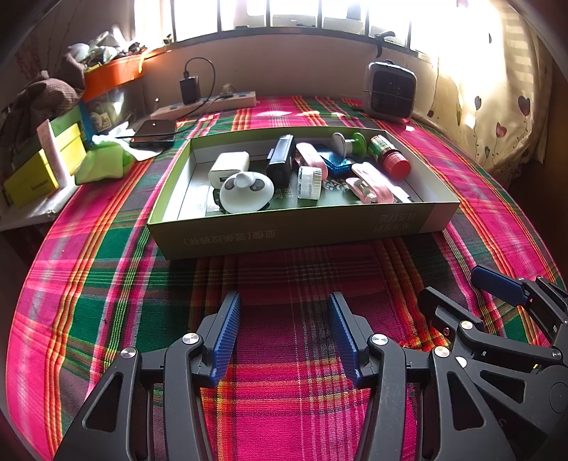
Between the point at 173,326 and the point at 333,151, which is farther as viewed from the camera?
the point at 333,151

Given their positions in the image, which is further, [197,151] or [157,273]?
[197,151]

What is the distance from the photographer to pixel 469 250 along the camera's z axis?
152mm

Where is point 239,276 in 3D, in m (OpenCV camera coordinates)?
(-0.029, 0.023, 0.140)

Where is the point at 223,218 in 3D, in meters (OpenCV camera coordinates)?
(-0.034, -0.013, 0.122)

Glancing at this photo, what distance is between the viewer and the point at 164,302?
12.5 centimetres

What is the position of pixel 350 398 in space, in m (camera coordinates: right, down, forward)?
(0.035, 0.082, 0.088)

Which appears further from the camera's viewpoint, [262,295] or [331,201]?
[331,201]

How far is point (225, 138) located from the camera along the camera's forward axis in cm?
22.1

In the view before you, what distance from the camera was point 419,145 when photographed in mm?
305

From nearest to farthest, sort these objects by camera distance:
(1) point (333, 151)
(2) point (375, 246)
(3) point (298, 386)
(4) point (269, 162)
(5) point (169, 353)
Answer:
(5) point (169, 353)
(3) point (298, 386)
(2) point (375, 246)
(4) point (269, 162)
(1) point (333, 151)

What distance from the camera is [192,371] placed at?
62 mm

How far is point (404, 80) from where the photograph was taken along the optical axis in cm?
30.9

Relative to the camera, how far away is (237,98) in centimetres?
40.1

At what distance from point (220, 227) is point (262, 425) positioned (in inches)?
4.46

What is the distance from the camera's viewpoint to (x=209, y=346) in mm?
73

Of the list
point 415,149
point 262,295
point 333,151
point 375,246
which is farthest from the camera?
point 415,149

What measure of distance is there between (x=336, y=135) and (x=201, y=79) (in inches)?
20.72

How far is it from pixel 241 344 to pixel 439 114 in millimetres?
788

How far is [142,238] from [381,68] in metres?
0.497

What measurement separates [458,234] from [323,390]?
18.7cm

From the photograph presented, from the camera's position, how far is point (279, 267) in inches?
5.69

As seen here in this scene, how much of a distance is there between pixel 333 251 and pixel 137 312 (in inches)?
5.69
